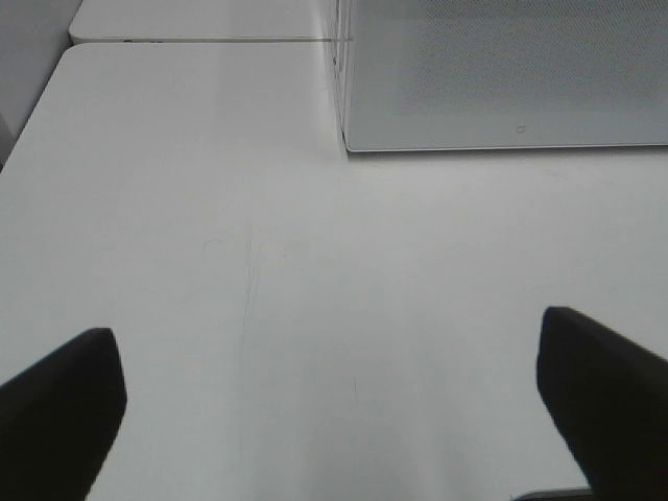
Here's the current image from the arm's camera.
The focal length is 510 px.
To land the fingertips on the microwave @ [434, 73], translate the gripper ten centimetres to the right, four centimetres up and thirty-nine centimetres forward.
